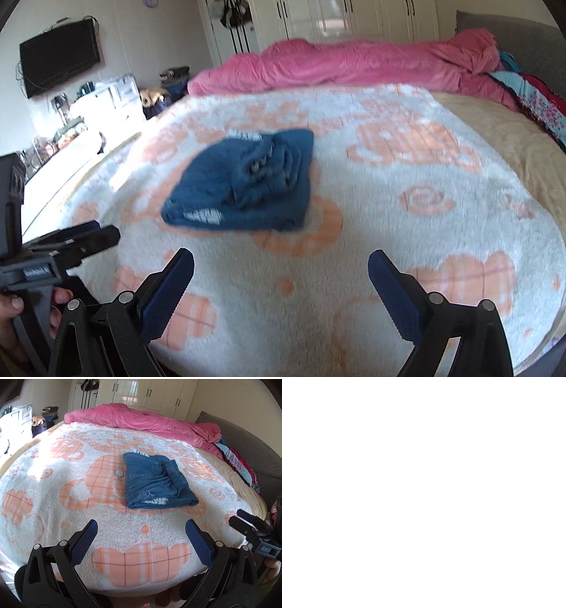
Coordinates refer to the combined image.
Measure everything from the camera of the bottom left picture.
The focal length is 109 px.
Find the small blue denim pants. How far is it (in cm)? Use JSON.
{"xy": [157, 481], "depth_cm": 21.7}
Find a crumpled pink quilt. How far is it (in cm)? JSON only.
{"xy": [141, 418], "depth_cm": 72.7}
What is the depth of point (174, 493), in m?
0.21
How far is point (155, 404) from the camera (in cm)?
201.9
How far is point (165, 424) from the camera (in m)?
0.77
